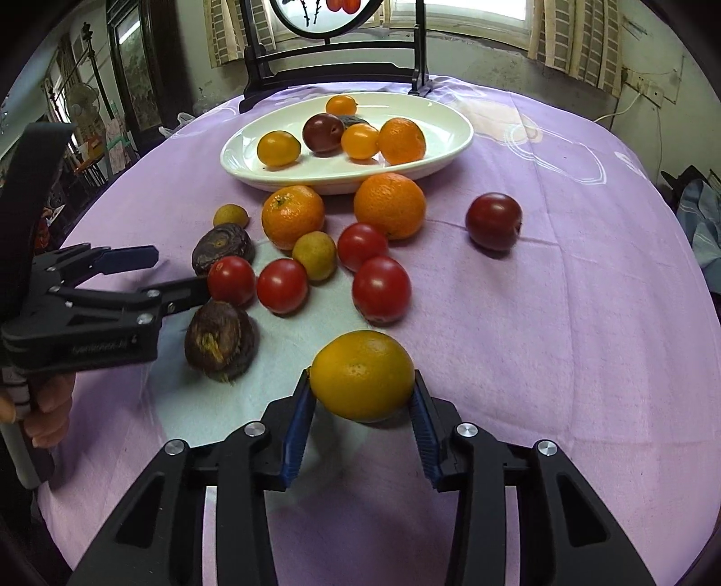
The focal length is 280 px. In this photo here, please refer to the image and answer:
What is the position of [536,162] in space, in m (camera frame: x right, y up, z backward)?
(0.193, 0.161, -0.233)

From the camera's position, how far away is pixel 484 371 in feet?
0.418

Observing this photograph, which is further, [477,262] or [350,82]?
[350,82]

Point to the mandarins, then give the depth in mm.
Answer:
[390,205], 153 mm

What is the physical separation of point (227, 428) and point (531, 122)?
1.622ft

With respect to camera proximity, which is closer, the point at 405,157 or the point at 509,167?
the point at 405,157

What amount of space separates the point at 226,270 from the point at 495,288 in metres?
0.156

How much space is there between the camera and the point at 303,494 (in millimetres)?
102

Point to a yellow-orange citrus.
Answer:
(362, 375)

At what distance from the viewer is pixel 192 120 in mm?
832

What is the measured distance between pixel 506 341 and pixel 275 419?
120 mm

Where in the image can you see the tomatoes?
[381,289]

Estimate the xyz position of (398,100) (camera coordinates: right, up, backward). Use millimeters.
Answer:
(47, 268, -286)

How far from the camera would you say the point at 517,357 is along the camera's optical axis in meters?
0.129

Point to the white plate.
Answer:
[455,144]

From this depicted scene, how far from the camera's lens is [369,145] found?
0.207 meters

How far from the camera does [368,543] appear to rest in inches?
3.43

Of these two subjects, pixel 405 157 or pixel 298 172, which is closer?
pixel 405 157

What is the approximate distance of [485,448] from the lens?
0.065 meters

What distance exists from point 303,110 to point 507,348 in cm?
36.5

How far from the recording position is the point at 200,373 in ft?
0.446
